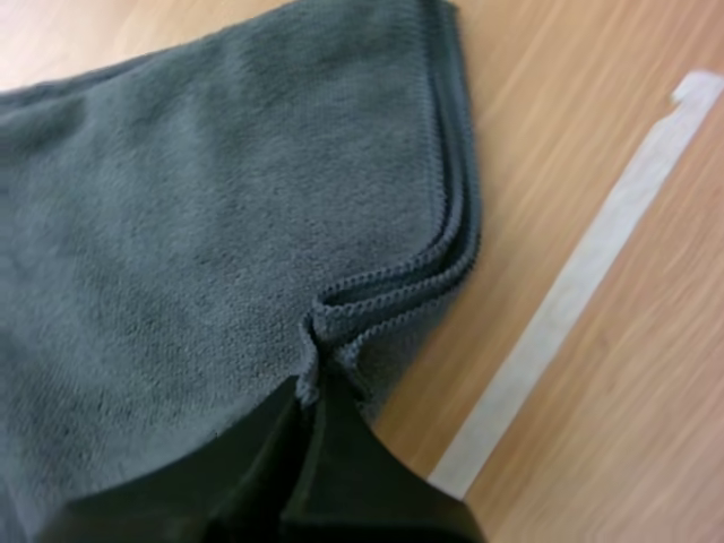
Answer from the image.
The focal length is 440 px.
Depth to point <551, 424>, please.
5.4 in
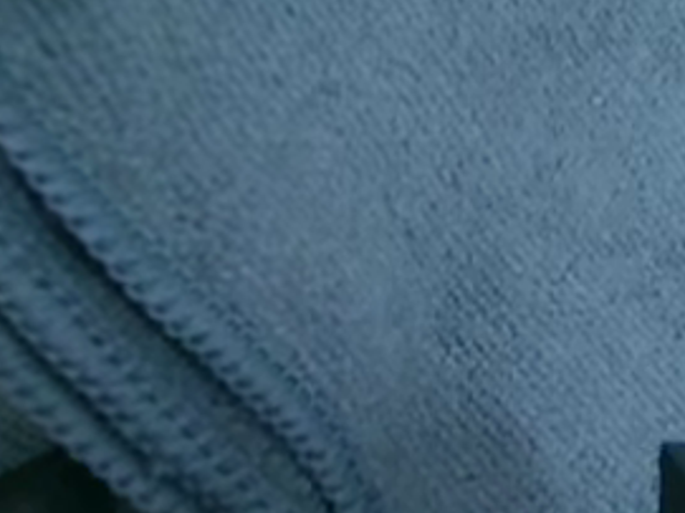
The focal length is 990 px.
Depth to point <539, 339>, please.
5.7 in
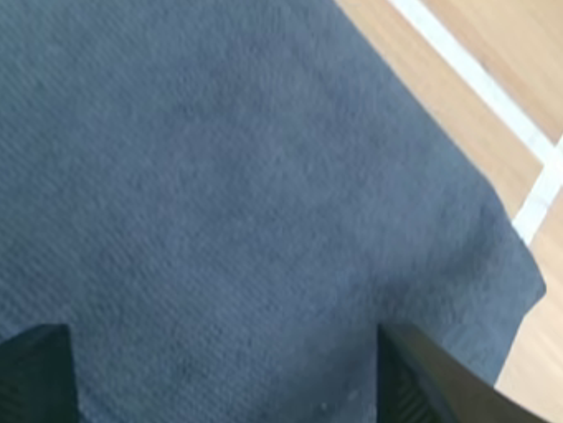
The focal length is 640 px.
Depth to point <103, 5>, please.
7.0 in
